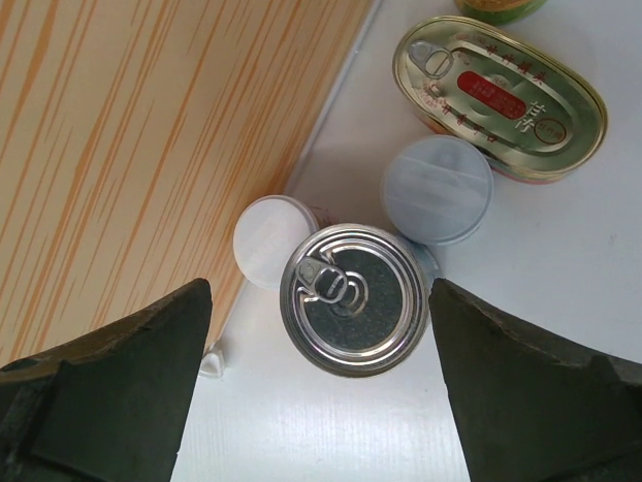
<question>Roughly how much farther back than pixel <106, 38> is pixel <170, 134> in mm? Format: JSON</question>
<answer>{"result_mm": 51}</answer>
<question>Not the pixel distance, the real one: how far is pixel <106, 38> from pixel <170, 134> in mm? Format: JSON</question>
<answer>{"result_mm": 58}</answer>
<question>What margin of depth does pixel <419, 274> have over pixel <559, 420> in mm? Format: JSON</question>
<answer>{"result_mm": 140}</answer>
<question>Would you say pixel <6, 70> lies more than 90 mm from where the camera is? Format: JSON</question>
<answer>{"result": true}</answer>
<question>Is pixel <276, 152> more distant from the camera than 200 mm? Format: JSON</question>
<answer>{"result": true}</answer>
